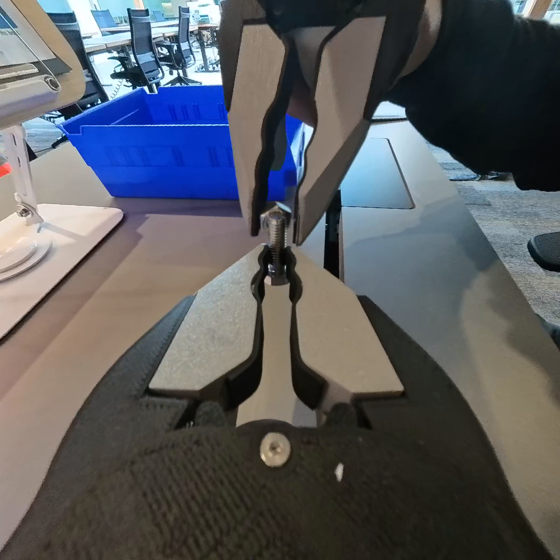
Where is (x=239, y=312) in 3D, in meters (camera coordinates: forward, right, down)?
(0.088, -0.014, 0.011)

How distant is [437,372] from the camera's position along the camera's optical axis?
70 millimetres

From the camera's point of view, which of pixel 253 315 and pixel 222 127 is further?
pixel 222 127

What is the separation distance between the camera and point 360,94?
4.31 inches

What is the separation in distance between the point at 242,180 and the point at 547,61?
25.0 centimetres

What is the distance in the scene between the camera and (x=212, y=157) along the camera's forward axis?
312 millimetres

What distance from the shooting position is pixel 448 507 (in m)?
0.045

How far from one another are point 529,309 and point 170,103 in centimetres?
58.0

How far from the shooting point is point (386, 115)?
1.867 ft

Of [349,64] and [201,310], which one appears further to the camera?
[349,64]

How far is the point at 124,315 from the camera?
0.236 m

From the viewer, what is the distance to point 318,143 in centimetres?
11.7

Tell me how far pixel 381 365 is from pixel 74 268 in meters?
0.331

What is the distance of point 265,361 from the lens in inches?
7.93

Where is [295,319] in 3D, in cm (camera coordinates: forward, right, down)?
(8.6, 0.5, 1.3)

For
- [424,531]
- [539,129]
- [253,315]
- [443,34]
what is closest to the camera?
[424,531]

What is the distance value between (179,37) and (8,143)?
4553 mm
